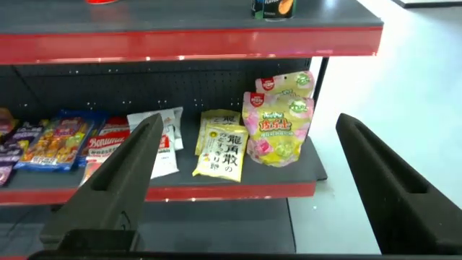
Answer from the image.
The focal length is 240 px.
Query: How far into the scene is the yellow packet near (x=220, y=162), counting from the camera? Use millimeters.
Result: approximately 652 mm
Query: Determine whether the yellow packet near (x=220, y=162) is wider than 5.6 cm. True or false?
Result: true
